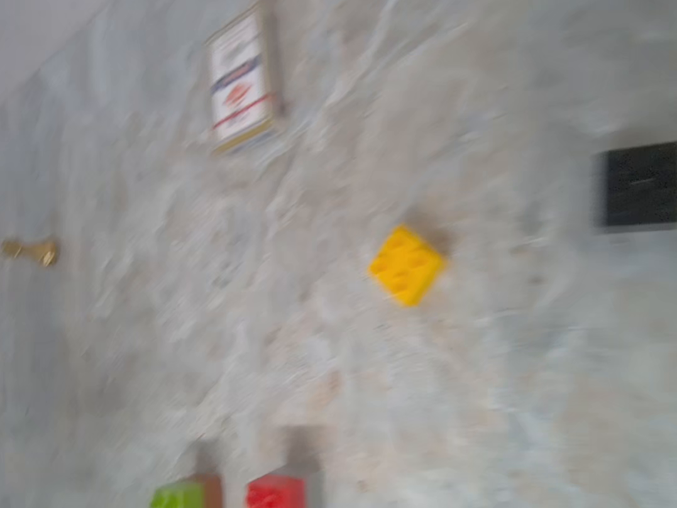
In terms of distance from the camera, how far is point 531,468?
0.683ft

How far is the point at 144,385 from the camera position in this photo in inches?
15.25

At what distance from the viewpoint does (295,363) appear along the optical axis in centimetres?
29.7

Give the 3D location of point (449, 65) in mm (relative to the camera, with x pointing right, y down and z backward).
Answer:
(66, -103, -260)

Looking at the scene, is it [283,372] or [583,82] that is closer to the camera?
[583,82]

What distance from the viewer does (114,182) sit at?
1.458 ft

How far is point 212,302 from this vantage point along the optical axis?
350 millimetres

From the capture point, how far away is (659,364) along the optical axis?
0.609 ft

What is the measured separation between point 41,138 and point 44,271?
15.7 cm

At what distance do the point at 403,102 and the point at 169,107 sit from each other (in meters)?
0.240

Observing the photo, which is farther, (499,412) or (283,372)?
(283,372)

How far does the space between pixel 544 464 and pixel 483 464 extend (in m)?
0.031

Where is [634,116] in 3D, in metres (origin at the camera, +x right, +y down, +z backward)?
(0.141, -0.060, -0.204)

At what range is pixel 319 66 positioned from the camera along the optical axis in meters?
0.314

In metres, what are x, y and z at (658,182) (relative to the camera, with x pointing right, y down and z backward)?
(0.144, -0.029, -0.190)

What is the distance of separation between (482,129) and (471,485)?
185 mm

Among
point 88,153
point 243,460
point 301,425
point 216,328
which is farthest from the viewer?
point 88,153

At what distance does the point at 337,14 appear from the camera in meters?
0.309

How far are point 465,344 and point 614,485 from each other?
0.092m

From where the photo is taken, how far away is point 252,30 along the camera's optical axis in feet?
1.077

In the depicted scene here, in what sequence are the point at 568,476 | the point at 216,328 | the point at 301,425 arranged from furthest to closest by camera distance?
the point at 216,328 → the point at 301,425 → the point at 568,476

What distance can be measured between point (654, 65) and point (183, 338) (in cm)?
35.8

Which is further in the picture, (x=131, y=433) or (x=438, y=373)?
(x=131, y=433)
